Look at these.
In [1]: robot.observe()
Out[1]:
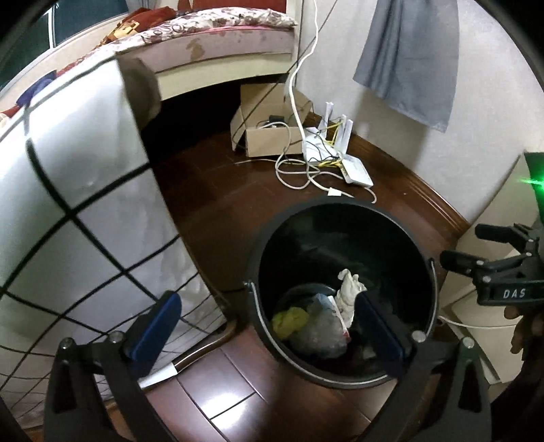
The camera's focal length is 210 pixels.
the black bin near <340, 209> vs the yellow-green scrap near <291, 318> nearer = The black bin
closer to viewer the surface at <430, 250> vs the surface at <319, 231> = The surface at <319, 231>
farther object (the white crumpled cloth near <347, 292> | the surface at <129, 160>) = The white crumpled cloth near <347, 292>
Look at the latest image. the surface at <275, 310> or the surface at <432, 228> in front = The surface at <275, 310>
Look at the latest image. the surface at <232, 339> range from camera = 14.8 in
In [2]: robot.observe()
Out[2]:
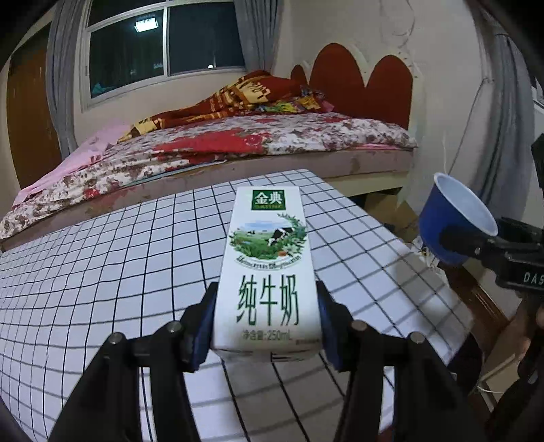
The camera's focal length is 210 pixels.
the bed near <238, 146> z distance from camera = 20.9 in
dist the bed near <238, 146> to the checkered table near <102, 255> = 16.8 in
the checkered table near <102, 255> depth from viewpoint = 11.5 in
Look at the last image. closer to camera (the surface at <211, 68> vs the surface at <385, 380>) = The surface at <385, 380>
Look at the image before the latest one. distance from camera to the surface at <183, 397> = 11.5 in
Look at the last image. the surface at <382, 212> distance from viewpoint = 37.6 in
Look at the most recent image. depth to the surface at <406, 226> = 32.4 in
